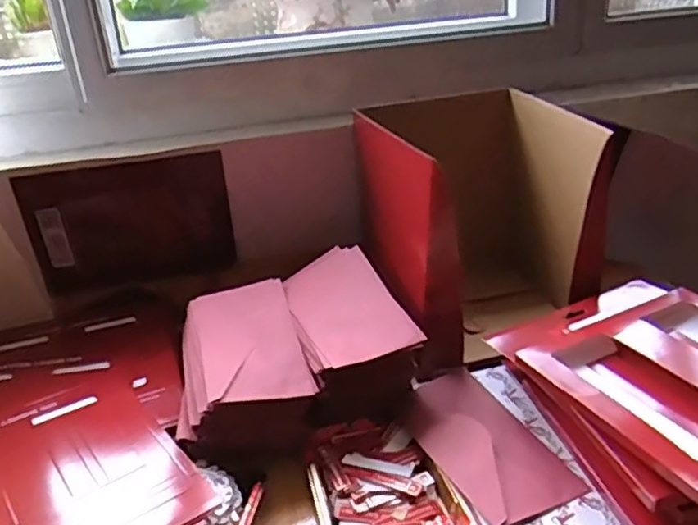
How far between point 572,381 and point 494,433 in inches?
3.36

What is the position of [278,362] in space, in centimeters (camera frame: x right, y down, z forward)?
(-6.4, 9.2, 59.5)

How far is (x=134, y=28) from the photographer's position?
3.904 ft

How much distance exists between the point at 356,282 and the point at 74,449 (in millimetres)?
303

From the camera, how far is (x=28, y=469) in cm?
53.8

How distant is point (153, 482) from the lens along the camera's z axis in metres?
0.512

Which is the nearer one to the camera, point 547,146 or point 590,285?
point 590,285

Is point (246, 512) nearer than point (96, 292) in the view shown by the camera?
Yes

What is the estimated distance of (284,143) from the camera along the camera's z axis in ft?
2.539

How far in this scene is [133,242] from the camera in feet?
2.763

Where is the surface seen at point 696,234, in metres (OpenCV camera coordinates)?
(0.793, -0.064, 1.482)

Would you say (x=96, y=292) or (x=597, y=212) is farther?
(x=96, y=292)

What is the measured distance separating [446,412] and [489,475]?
9.6 cm

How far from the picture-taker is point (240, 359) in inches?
23.35

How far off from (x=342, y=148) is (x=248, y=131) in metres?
0.114

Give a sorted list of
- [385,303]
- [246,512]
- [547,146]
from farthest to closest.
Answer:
[547,146] > [385,303] > [246,512]

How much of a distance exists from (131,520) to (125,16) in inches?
37.32

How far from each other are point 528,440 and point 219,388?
0.267 metres

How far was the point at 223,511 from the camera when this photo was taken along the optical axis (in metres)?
0.502

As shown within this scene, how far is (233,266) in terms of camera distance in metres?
0.838

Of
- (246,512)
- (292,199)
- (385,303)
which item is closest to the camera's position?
(246,512)

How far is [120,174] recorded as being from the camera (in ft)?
2.664

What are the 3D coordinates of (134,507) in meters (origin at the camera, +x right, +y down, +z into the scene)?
(-0.162, 0.185, 0.493)
